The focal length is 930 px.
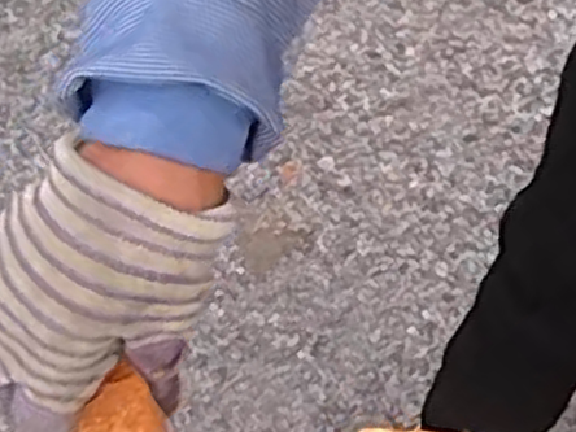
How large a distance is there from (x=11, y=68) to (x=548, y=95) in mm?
737

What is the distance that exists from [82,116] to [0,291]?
0.065m

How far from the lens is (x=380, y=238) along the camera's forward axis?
1.142 metres

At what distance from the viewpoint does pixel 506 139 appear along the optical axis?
1215 millimetres

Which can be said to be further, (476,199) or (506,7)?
(506,7)

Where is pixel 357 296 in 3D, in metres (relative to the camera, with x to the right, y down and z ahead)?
(0.081, 0.095, 1.103)

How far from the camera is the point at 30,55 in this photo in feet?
4.268

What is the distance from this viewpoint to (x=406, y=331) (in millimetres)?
1082

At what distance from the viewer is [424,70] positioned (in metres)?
1.267

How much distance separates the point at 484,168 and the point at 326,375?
13.56 inches

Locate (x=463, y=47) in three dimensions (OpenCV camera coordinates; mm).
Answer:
(241, -233, 1295)

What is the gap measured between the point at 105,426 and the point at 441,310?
81.8 centimetres

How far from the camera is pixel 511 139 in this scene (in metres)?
1.215

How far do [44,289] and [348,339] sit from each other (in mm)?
814

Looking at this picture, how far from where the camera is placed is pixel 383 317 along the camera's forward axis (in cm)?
109.3

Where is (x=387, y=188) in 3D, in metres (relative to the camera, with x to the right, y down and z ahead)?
(0.124, -0.034, 1.173)

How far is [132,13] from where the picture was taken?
0.293 meters

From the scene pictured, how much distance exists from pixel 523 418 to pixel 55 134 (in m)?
0.737

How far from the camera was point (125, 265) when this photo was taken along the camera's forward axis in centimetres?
29.1
